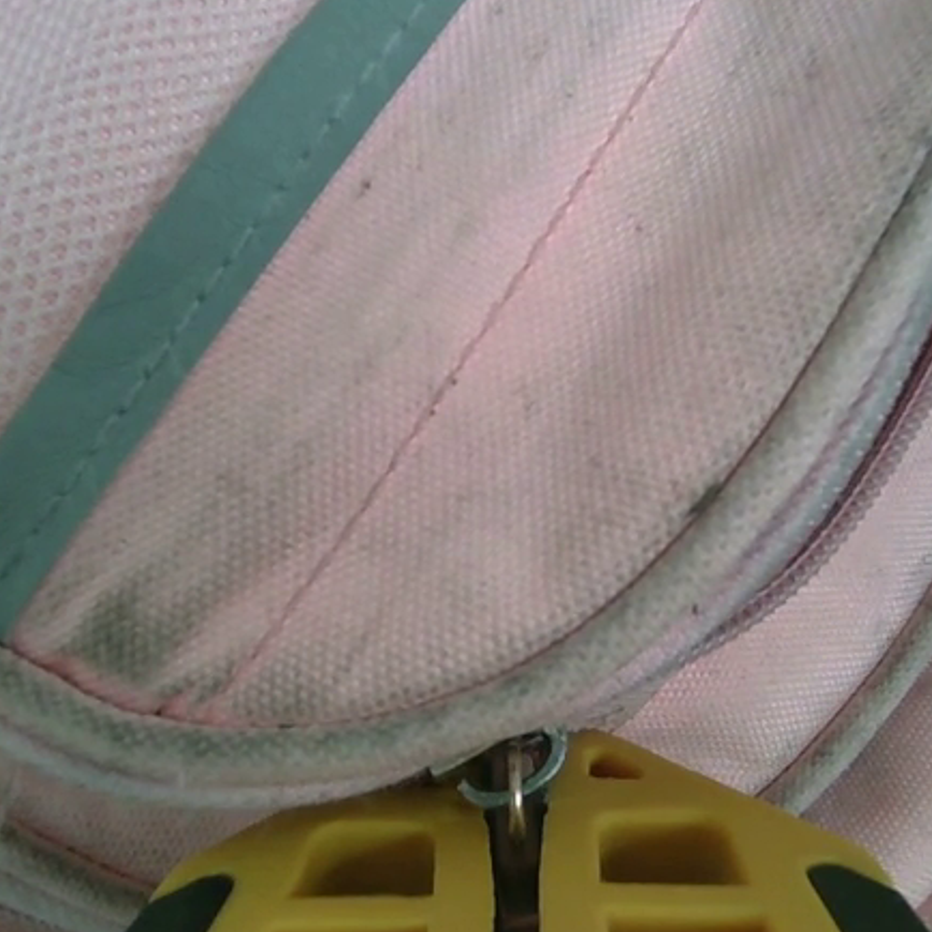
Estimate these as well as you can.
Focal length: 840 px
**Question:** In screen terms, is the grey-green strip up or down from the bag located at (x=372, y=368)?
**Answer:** up

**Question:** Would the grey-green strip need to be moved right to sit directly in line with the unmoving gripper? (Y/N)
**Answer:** Y

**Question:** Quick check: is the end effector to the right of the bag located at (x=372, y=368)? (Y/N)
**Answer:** Y

